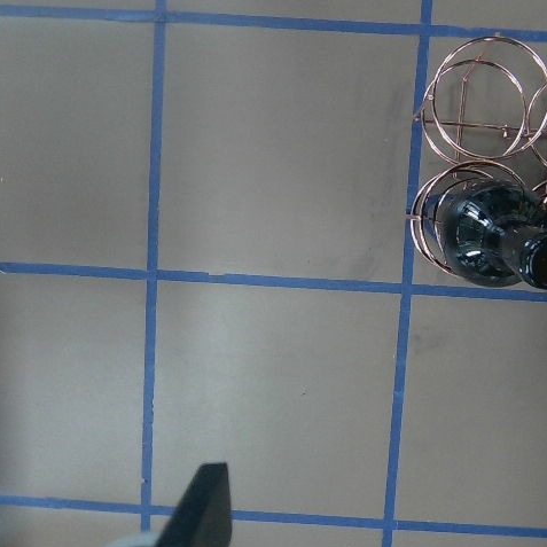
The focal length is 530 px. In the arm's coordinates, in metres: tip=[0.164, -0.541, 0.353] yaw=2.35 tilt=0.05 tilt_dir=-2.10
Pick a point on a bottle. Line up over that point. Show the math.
Bottle: at (495, 245)
Where the gripper would land: (367, 317)
Offset right in the picture ≈ 0.072 m
Offset up in the picture ≈ 0.067 m
Picture right, in the arm's axes = (cos(yaw), sin(yaw)) = (cos(2.35), sin(2.35)) = (-0.703, 0.711)
Picture up, in the arm's axes = (-sin(yaw), cos(yaw)) = (-0.711, -0.703)
Move = offset right × picture right + offset up × picture up = 0.072 × (-0.703, 0.711) + 0.067 × (-0.711, -0.703) = (-0.098, 0.004) m
Target = tip + move = (0.164, -0.541) + (-0.098, 0.004) = (0.066, -0.537) m
Length of the move = √((-0.098)² + 0.004²) = 0.098 m
Lined up to begin with (within 0.02 m)? 0.098 ≥ 0.02, so no
